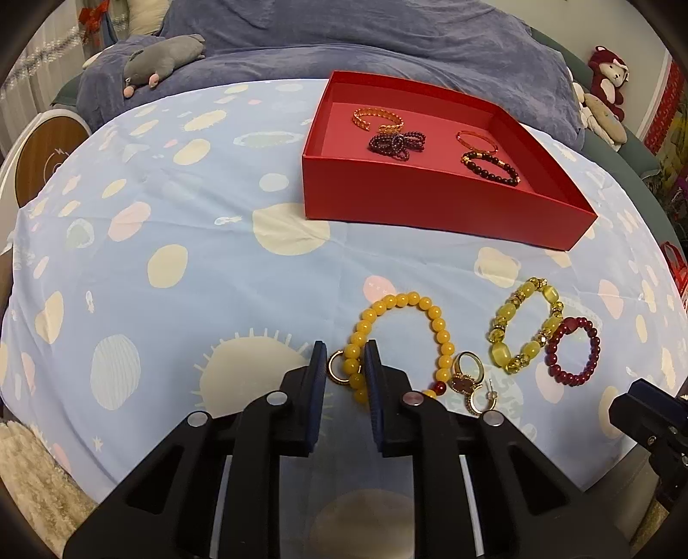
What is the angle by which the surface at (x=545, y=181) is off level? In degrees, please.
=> 90 degrees
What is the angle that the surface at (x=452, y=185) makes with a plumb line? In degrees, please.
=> 1 degree
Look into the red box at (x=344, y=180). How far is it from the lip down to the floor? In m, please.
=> 0.048 meters
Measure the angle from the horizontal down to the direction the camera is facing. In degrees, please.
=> 57 degrees
